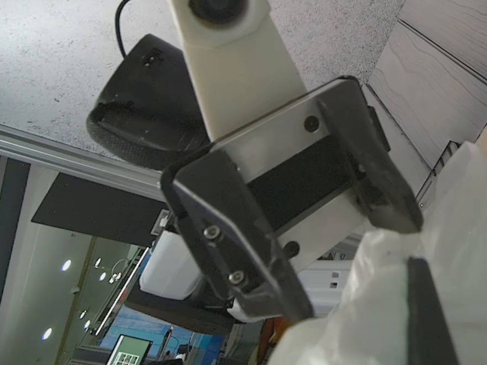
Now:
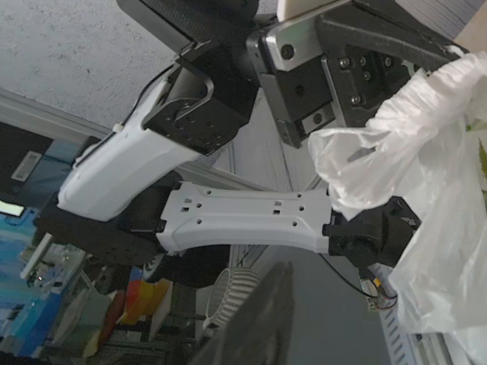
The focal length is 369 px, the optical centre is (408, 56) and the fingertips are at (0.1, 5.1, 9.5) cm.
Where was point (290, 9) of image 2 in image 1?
[217, 130]
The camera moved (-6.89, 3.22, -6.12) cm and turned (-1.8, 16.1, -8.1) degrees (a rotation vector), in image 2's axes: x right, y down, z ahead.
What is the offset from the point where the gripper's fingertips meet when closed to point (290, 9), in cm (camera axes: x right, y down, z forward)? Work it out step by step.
Match in image 1: (217, 130)
Lens distortion: small
Without the rotation = (217, 130) rotated by (1.8, -16.1, 8.1) degrees = (50, 91)
Disparity in x = 50 - 290 = -240 px
Pixels from centre = 50 - 408 = -358 px
Depth = (focal length * move right - pixels from centre * move ahead) / disparity = (369 * (-6.89) - (-358) * (-6.12)) / (-240) = (-2542.41 - 2190.96) / (-240) = -4733.37 / (-240) = 19.7 cm
Right of the camera = (x - centre x) * depth / focal length = (290 - 408) * 19.7 / 369 = -6.3 cm
Down from the camera = (y - centre y) * depth / focal length = (9 - 56) * 19.7 / 369 = -2.5 cm
Offset = (right, down, depth) - fingertips = (-6.3, -2.5, 19.7) - (0.1, 5.1, 9.5) = (-6.4, -7.6, 10.2) cm
If I closed now, would that point be between the fingertips? no
